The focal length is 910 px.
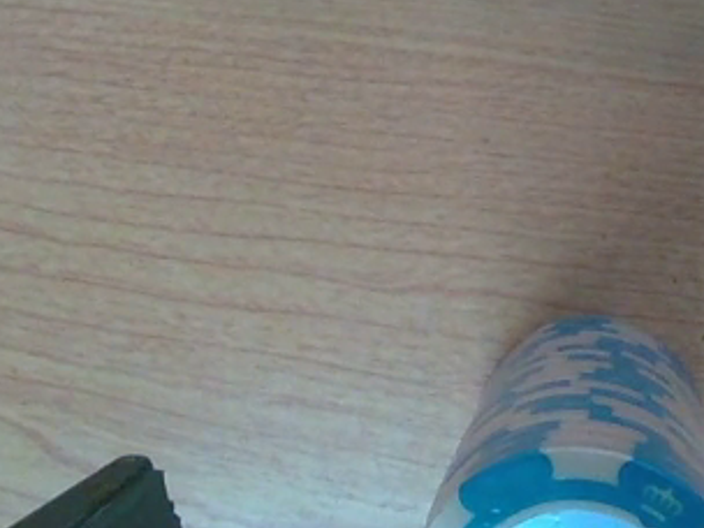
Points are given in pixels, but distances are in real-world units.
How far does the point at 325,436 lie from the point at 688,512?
0.095 m

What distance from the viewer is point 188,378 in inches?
7.52

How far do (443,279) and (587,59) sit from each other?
4.9cm

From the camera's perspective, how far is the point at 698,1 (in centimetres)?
15.1

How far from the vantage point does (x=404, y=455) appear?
7.06 inches

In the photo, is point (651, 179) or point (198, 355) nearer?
point (651, 179)

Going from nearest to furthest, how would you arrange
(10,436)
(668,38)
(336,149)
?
(668,38)
(336,149)
(10,436)

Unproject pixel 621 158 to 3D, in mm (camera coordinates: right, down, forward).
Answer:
(49, -19, 159)

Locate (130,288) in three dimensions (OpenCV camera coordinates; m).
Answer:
(-0.044, 0.004, 0.192)

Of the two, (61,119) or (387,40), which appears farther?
(61,119)

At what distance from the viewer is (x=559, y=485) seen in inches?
4.01

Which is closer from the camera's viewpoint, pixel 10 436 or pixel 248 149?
pixel 248 149

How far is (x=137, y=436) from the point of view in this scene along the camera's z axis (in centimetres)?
19.6

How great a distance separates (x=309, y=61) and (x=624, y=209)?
0.066 meters

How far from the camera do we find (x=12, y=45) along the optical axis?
0.193 meters

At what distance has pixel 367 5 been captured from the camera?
0.169 meters

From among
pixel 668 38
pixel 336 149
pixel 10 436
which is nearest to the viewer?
pixel 668 38

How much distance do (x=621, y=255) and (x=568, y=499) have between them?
0.070m

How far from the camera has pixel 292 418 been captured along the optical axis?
7.30 inches

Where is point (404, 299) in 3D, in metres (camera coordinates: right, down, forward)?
(0.010, 0.007, 0.175)

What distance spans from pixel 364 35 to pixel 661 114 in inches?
2.25

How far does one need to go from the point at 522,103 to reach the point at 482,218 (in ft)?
0.075

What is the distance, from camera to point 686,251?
0.158 metres
